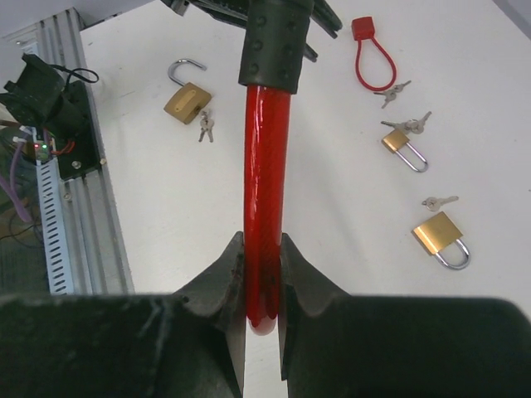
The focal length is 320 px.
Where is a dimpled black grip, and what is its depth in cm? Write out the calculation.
Position in the image: (277, 22)
Opposite edges: (245, 37), (303, 47)
Span in the image = √((303 − 245)² + (47 − 37)²) = 59 px
Physical span ≈ 1.7 cm
Depth = focal length × physical span / span in the image = 320 × 1.7 / 59 = 9.2 cm
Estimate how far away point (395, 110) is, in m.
0.492
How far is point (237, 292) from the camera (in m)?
0.086
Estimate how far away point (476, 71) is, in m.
0.495
